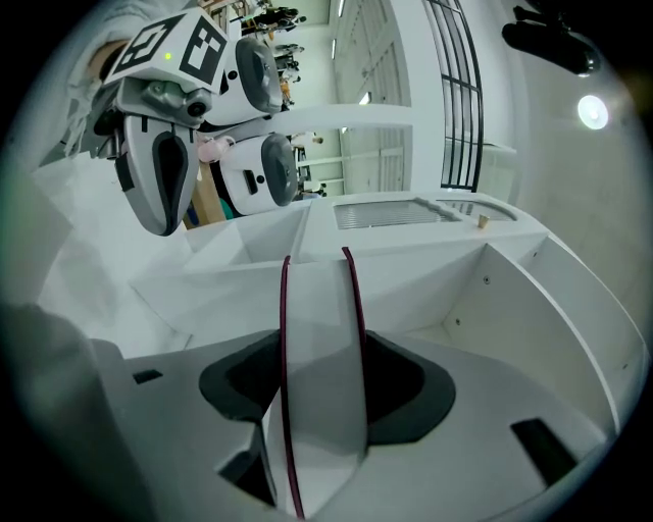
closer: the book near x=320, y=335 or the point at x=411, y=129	the book near x=320, y=335
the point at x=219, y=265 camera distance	36.5 cm
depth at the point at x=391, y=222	27.2 cm
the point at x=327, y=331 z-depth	8.2 cm
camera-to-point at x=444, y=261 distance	21.0 cm
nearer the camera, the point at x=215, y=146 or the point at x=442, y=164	the point at x=215, y=146
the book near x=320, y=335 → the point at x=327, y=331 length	0.4 cm
